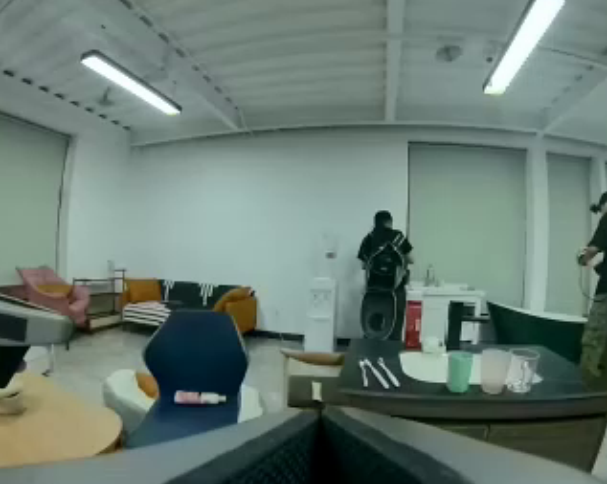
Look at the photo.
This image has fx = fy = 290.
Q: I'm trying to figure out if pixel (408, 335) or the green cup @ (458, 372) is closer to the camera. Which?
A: the green cup @ (458, 372)
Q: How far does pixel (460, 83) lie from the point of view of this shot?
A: approximately 2.55 m
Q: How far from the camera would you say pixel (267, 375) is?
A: approximately 2.43 m
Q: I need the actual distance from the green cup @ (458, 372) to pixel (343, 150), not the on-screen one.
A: approximately 3.26 m
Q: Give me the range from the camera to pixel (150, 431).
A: approximately 0.89 m
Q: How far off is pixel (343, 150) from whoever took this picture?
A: approximately 3.52 m
